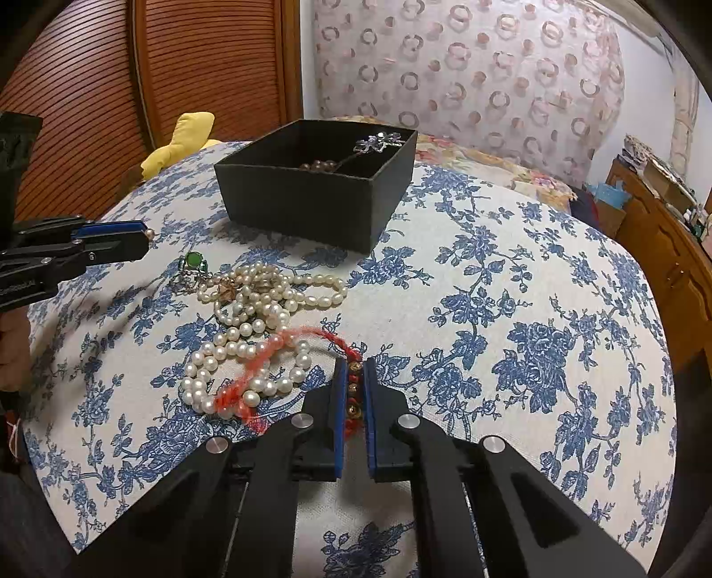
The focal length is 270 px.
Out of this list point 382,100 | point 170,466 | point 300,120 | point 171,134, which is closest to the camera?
point 170,466

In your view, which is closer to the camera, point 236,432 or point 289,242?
point 236,432

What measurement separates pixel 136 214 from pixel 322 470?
13.96 inches

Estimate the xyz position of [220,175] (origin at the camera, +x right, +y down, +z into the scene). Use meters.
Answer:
(-0.101, -0.094, 0.174)

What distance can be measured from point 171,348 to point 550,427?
0.713 ft

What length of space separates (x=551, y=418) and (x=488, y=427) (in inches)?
1.58

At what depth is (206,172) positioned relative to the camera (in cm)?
29.8

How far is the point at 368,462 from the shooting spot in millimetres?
68

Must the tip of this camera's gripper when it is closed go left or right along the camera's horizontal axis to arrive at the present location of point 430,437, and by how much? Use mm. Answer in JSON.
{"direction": "right", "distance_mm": 21}

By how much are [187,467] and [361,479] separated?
0.072m

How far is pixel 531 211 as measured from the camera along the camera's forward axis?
229mm

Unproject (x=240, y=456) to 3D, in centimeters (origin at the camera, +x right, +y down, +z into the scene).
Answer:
(-3.3, 4.5, 6.4)

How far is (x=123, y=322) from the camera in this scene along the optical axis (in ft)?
0.482

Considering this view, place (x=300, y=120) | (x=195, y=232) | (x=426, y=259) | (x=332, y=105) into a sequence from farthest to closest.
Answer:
(x=332, y=105) > (x=300, y=120) > (x=195, y=232) > (x=426, y=259)

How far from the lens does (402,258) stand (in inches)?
7.18

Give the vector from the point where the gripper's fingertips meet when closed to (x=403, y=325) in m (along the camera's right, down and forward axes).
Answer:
(0.026, -0.023, 0.019)

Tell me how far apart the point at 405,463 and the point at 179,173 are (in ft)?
1.431

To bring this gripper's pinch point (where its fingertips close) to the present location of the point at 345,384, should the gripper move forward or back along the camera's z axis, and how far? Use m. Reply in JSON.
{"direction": "back", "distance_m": 0.030}

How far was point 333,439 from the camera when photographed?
0.074 m

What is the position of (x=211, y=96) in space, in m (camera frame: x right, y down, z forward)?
(-0.531, -0.757, 0.700)

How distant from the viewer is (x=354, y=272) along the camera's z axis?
0.174 meters

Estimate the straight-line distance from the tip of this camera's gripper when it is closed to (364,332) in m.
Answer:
0.026

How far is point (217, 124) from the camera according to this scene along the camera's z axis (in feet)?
2.640

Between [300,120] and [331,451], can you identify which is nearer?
[331,451]

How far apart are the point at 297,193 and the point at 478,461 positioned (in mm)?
170

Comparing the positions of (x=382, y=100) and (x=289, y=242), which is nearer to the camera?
(x=289, y=242)

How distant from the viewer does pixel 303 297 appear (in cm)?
15.3
